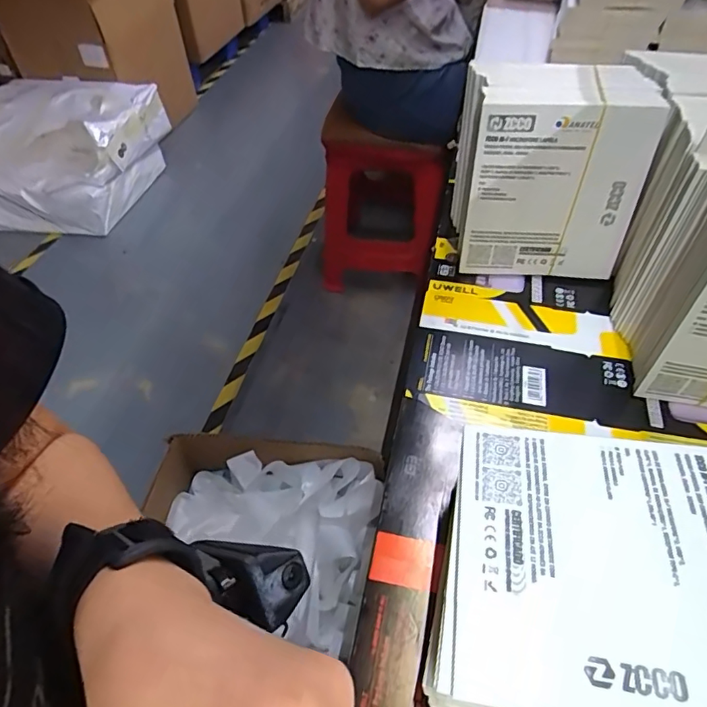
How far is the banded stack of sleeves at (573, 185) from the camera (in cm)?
37.4
